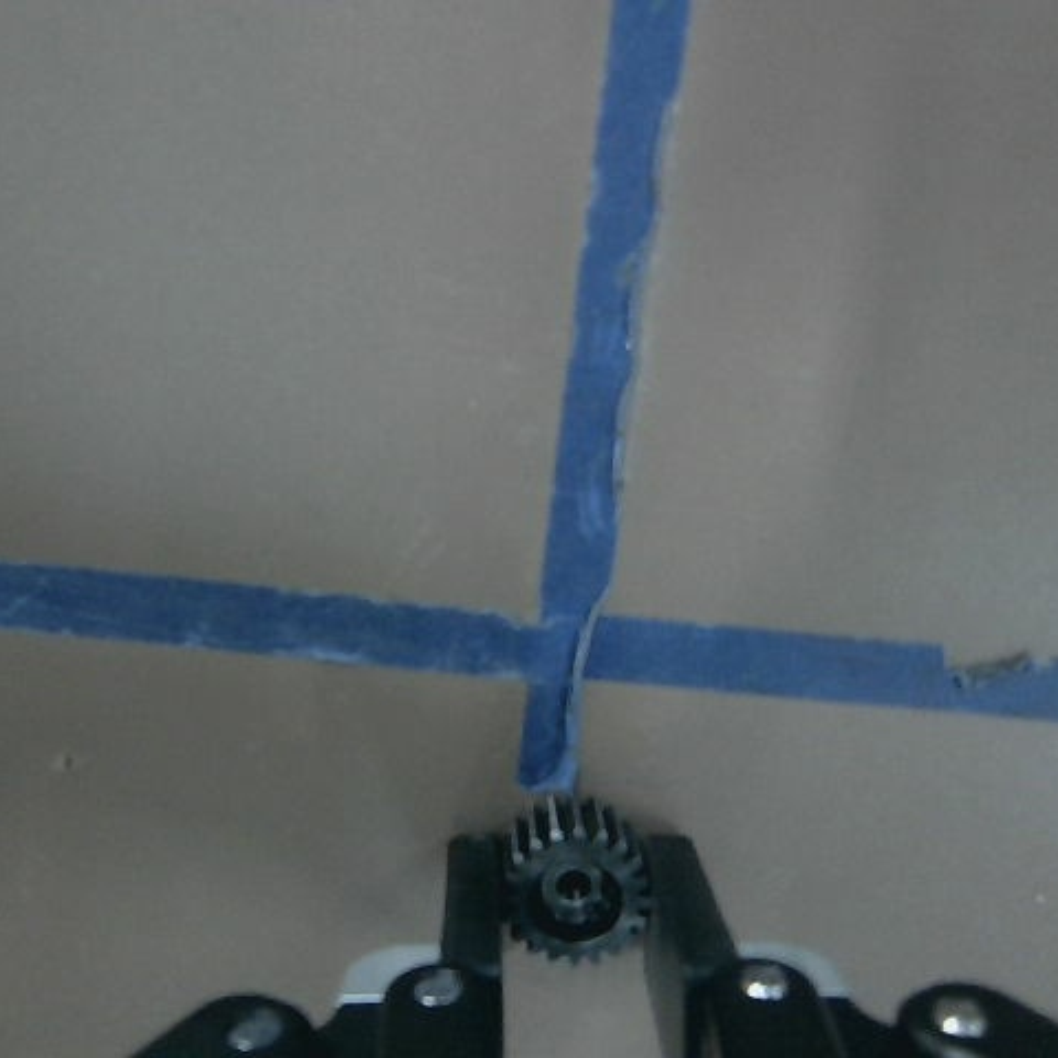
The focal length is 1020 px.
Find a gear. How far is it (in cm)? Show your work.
Pixel: (576, 869)
Edges: (509, 885), (644, 870)
Apparent size = √((644 − 509)² + (885 − 870)²) = 136 px
True size ≈ 1.9 cm
Distance from the camera = focal length × true size ÷ apparent size = 1020 × 1.9 ÷ 136 = 14.2 cm
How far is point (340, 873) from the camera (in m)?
0.155
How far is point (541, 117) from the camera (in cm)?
13.3
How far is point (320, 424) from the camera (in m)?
0.141
